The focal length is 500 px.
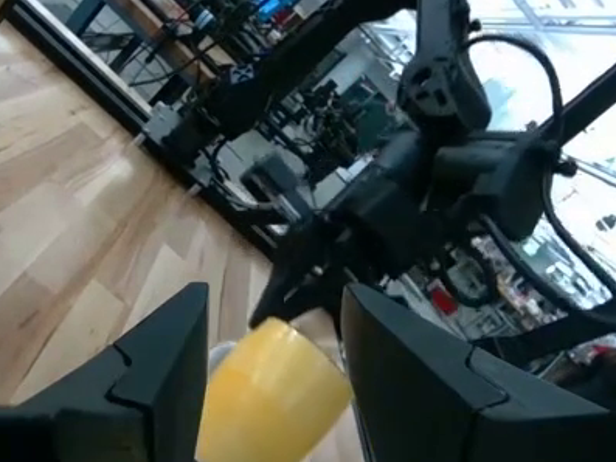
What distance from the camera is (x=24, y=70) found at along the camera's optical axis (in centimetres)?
57.4

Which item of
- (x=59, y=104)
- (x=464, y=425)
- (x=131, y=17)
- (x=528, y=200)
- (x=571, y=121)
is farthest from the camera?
(x=131, y=17)

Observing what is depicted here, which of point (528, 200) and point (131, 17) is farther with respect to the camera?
point (131, 17)

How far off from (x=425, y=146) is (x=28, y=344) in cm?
35.4

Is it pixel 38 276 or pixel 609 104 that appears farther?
pixel 609 104

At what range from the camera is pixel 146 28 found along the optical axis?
165.9 centimetres

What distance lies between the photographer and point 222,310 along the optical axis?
560 millimetres

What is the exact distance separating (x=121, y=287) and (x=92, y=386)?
1.322ft

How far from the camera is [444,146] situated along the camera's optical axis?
1.494 feet

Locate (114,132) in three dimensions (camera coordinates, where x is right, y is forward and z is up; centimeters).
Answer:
(-26.9, 66.4, 13.7)

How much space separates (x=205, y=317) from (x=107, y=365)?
0.026 metres

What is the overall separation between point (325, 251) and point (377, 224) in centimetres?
4.6

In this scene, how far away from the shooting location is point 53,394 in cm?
5.7

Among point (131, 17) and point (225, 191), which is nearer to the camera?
point (225, 191)

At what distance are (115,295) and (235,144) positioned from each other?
0.416 meters

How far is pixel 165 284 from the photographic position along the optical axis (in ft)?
1.638

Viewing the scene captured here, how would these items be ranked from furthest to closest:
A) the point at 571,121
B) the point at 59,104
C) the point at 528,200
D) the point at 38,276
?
the point at 571,121
the point at 59,104
the point at 528,200
the point at 38,276

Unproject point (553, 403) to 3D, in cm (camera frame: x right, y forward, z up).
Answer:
(2.9, 6.4, -2.1)

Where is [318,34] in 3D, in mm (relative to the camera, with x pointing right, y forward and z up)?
(12, 645, 251)

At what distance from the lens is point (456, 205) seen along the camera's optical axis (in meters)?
0.426

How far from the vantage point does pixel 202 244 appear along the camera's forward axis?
642 mm

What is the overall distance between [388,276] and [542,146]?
0.163m

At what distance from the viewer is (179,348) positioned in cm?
7.2
